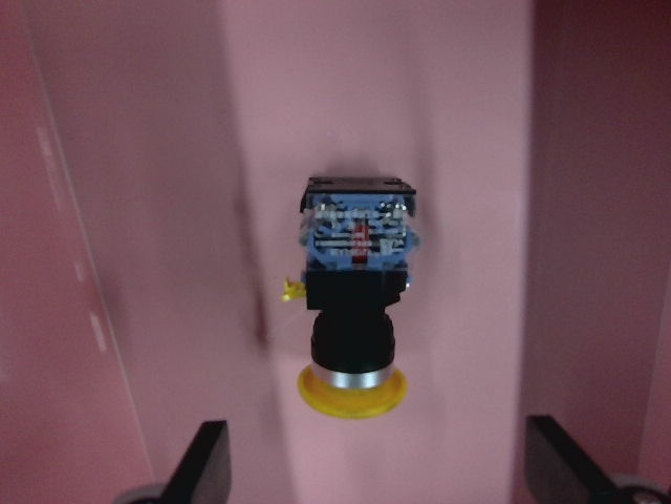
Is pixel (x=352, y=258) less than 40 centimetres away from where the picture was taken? yes
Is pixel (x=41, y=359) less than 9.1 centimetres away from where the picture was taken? no
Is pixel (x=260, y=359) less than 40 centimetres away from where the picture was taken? yes
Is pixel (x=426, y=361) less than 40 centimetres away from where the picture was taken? yes
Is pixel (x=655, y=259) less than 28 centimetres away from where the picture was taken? yes
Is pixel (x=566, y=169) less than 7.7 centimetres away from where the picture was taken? no
